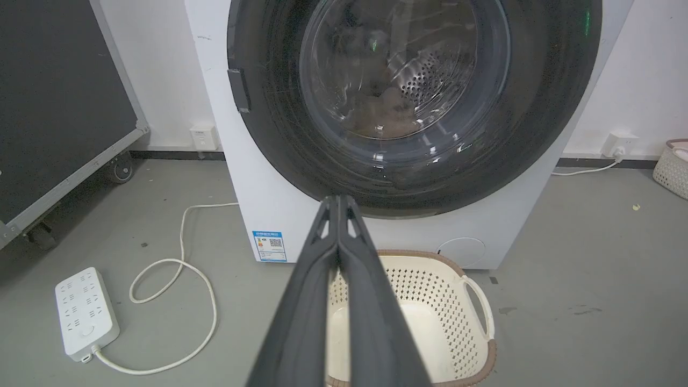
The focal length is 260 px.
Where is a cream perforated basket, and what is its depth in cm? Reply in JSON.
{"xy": [431, 282], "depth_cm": 56.5}
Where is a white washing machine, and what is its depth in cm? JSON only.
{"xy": [398, 102], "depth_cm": 45.0}
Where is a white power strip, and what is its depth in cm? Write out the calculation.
Pixel: (89, 325)
Endpoints: (60, 324), (111, 307)
Size in the image = sqrt((111 - 60)**2 + (324 - 307)**2) = 54 px
Physical size ~ 11.3 cm
Depth = focal length * physical size / size in the image = 260 * 11.3 / 54 = 54.4 cm
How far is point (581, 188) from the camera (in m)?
0.950
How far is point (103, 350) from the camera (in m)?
0.533
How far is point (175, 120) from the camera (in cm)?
106.3
